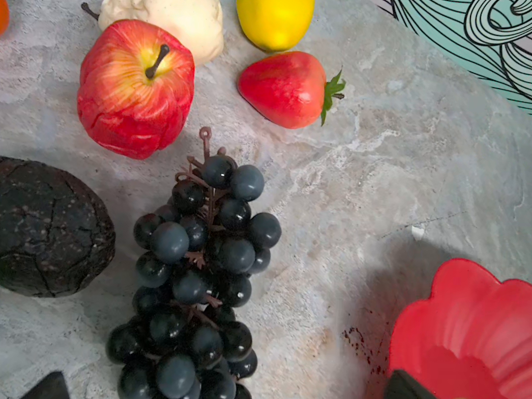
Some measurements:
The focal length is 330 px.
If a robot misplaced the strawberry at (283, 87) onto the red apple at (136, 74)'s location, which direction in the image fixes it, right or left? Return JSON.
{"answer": "right"}
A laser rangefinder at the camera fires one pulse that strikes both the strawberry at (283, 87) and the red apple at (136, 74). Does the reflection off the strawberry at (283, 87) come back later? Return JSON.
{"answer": "yes"}
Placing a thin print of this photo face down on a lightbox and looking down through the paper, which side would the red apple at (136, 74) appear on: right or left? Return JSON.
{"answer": "right"}
